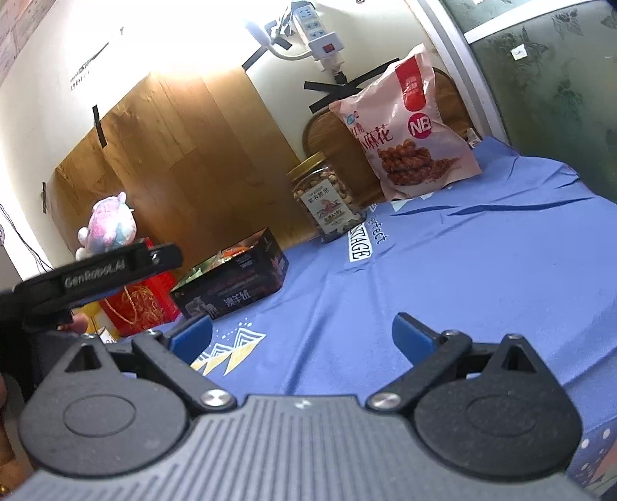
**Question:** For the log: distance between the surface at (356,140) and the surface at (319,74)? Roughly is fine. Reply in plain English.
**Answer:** Roughly 7 inches in a straight line.

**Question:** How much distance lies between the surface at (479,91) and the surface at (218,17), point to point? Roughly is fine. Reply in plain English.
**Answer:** 24 inches or so.

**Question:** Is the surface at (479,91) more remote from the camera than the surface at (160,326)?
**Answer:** no

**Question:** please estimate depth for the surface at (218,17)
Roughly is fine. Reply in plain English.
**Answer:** About 19 inches.

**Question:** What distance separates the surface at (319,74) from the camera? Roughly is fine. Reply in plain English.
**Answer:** The camera is 21 inches from the surface at (319,74).

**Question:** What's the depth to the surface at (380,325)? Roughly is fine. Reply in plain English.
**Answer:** Depth: 11 inches.

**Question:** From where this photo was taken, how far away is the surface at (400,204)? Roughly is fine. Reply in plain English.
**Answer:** Roughly 19 inches.

